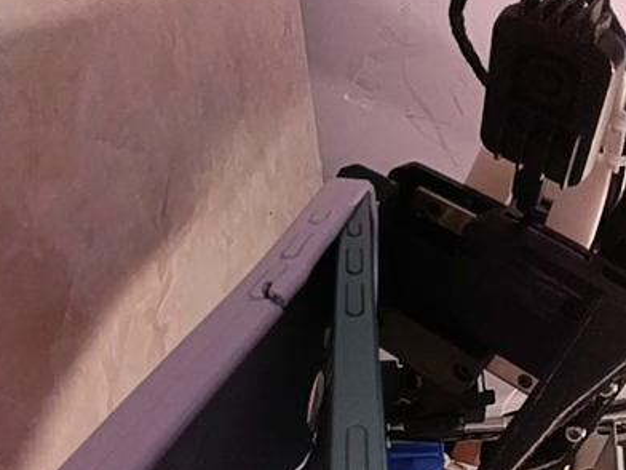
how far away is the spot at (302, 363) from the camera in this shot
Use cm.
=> Approximately 11.1 centimeters.
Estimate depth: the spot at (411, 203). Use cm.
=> 20.6 centimeters, roughly.
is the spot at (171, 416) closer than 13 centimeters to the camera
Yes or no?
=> yes
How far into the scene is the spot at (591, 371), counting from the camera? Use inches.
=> The depth is 5.5 inches.
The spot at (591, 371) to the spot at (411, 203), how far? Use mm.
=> It's about 92 millimeters.
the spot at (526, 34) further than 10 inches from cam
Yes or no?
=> no
